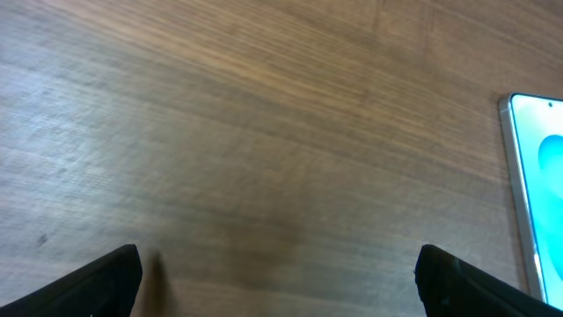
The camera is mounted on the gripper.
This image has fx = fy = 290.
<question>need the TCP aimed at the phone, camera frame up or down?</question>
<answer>Direction: up.</answer>
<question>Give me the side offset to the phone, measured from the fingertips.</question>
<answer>Close to 15.8 centimeters to the right.</answer>
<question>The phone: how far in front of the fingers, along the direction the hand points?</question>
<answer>10.3 centimeters along the approach axis.</answer>
